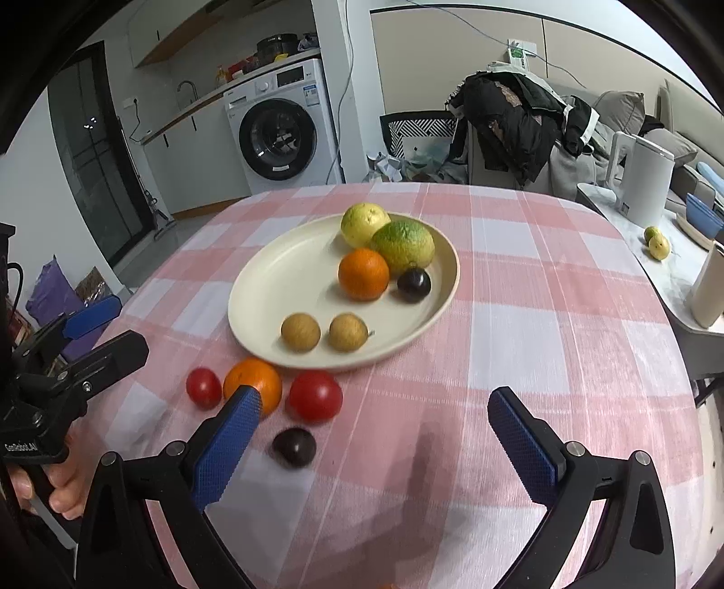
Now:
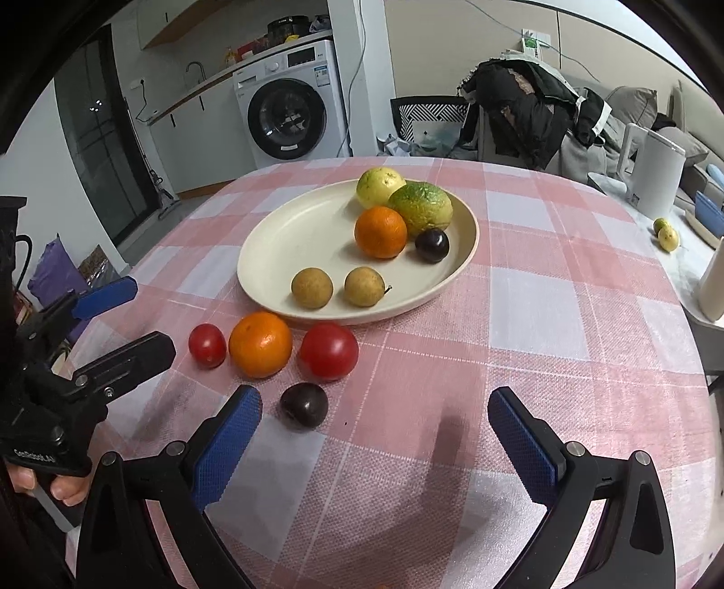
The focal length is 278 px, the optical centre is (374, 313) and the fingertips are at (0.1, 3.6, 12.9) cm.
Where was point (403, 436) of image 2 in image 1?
[386, 470]
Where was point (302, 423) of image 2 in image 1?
[292, 463]
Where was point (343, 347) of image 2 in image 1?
[329, 392]
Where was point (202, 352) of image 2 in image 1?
[200, 395]
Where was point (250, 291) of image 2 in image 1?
[241, 336]
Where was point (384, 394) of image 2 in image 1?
[368, 434]
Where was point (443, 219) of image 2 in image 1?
[424, 258]
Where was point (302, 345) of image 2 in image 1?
[290, 392]
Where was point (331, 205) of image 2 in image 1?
[317, 241]
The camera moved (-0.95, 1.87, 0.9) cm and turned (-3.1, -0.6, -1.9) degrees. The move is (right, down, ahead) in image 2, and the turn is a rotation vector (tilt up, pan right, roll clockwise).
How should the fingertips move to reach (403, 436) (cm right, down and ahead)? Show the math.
Match in image 1: (386, 470)
Lens distortion: too large to triangulate
Depth ≈ 12.8 cm
Right of the camera ≈ 1.5 cm
Down from the camera ≈ 6.1 cm
From the fingertips = (right, down, depth) − fingertips = (1.5, 6.1, 12.8) − (0.1, 3.6, 12.9) = (1.4, 2.5, -0.1) cm
Is that point where the fingertips would close? no
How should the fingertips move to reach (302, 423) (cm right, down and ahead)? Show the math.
Match in image 1: (292, 463)
Lens distortion: too large to triangulate
Depth ≈ 12.6 cm
Right of the camera ≈ -3.5 cm
Down from the camera ≈ 5.4 cm
From the fingertips = (right, down, depth) − fingertips = (-3.5, 5.4, 12.6) − (0.1, 3.6, 12.9) = (-3.6, 1.8, -0.3) cm
Is that point where the fingertips would close? maybe
